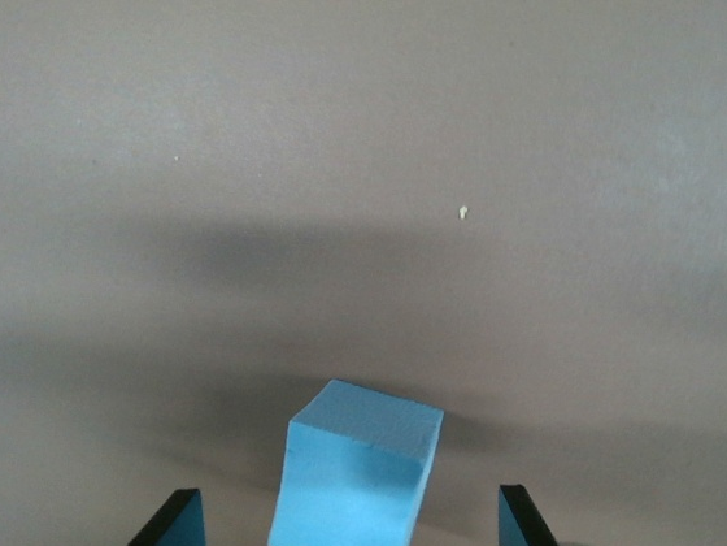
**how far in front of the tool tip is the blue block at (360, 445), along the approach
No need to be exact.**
3 centimeters

